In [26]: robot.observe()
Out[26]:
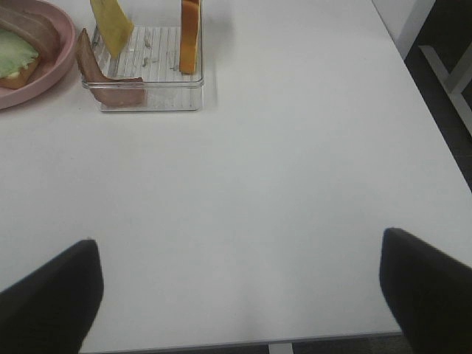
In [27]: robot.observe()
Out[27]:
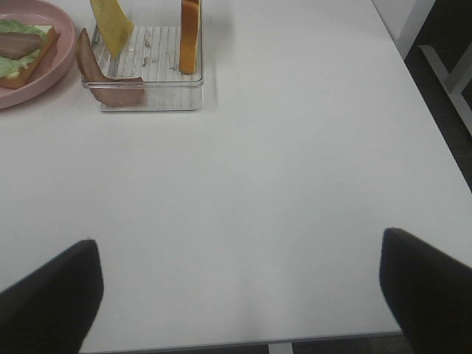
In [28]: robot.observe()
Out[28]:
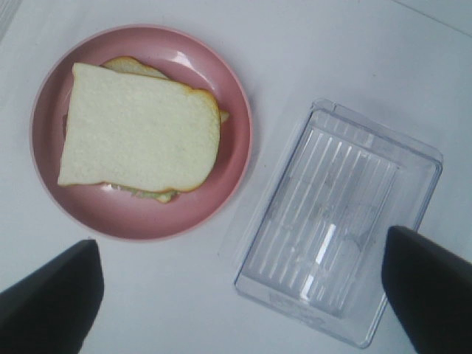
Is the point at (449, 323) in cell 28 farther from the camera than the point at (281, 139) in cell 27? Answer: No
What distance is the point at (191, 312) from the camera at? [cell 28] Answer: Roughly 36.8 cm
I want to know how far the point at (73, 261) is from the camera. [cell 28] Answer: Roughly 10.2 cm
